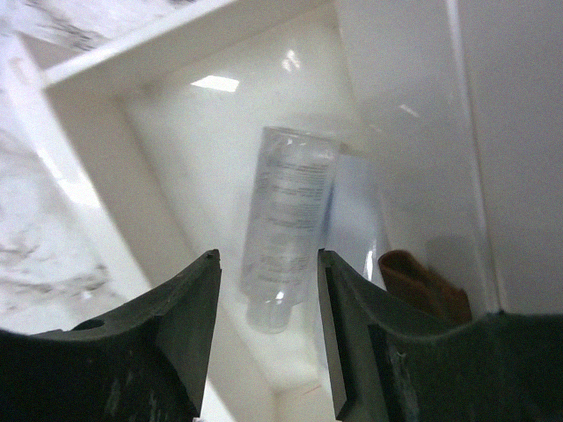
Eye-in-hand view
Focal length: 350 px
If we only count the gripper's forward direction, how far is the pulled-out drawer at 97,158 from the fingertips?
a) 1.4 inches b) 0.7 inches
a) 1.4 inches
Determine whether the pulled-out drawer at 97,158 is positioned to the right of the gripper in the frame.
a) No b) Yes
a) No
